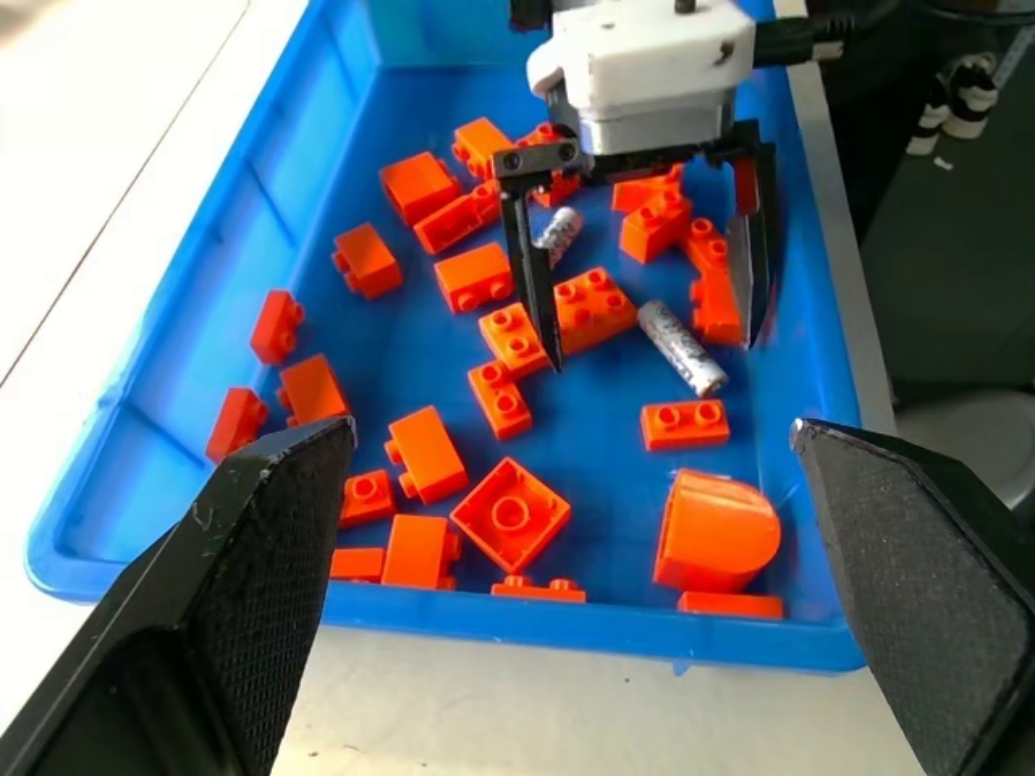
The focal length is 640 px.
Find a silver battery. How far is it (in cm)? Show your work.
Pixel: (659, 324)
Edge pixels: (643, 305), (715, 388)
Size in pixels = sqrt((715 - 643)**2 + (388 - 305)**2) = 110 px
Physical size ~ 4.4 cm
Distance = focal length * physical size / size in pixels = 640 * 4.4 / 110 = 25.6 cm
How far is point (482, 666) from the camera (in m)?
0.20
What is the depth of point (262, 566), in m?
0.07
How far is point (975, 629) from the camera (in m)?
0.06
